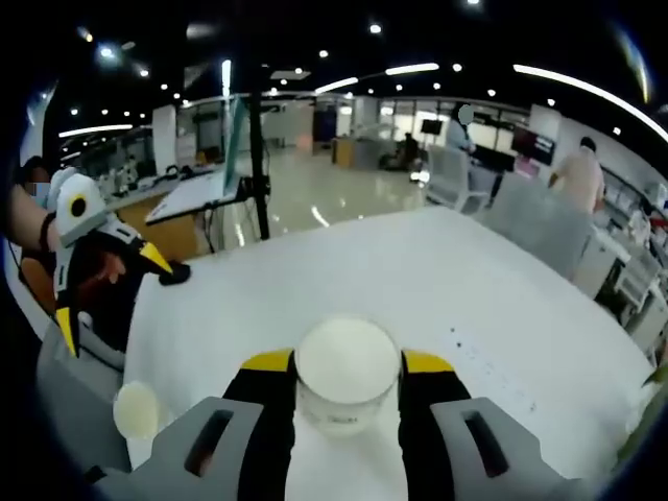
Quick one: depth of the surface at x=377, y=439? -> About 0.7 feet.
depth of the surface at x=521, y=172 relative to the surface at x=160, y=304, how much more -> About 5.4 feet.
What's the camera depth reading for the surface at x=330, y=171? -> About 15.4 feet.
